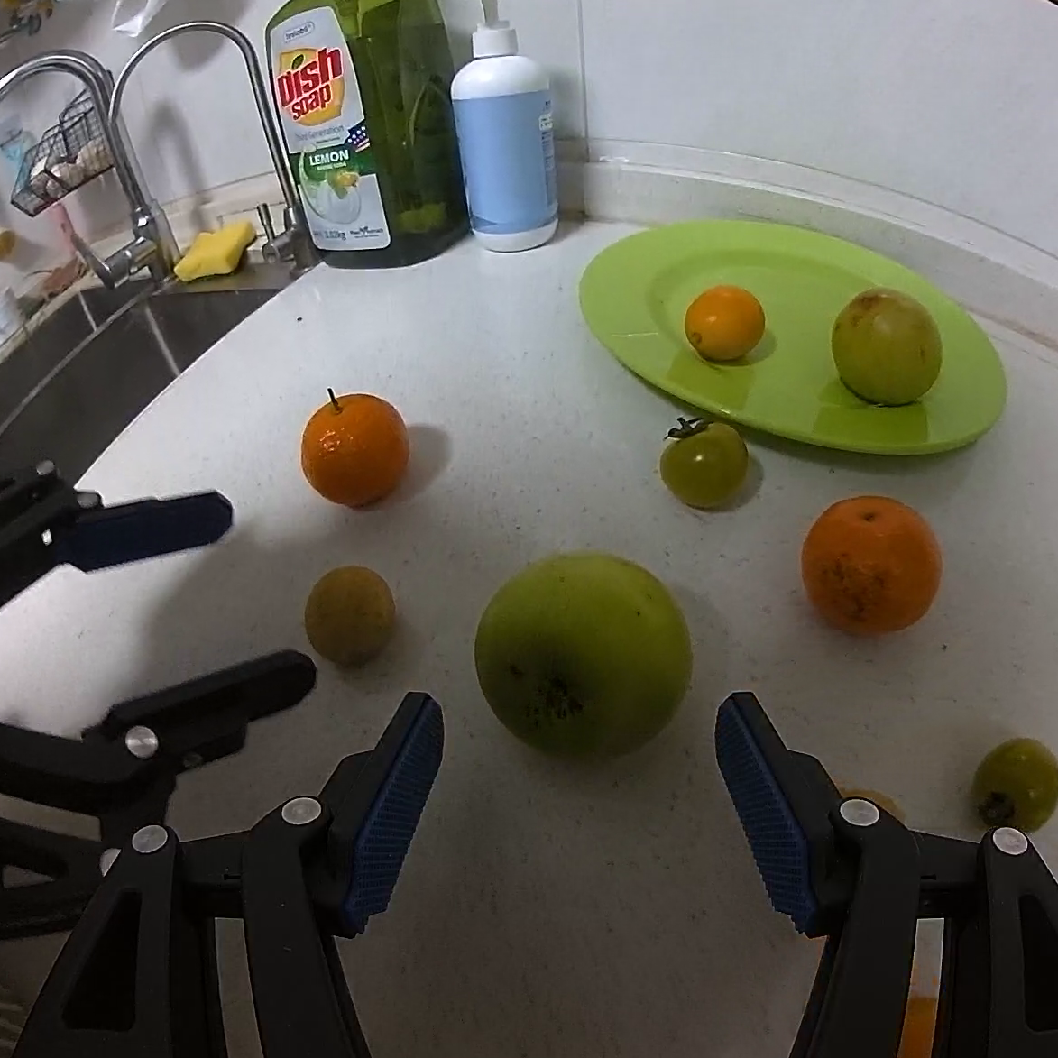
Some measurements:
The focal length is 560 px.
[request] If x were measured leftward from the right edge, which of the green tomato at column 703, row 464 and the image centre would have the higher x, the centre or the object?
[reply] the centre
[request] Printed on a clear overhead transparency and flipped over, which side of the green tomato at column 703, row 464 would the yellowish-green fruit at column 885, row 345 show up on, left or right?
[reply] left
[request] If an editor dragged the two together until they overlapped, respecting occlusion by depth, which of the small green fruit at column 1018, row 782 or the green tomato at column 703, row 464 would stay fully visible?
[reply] the small green fruit
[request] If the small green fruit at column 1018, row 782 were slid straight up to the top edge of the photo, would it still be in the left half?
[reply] no
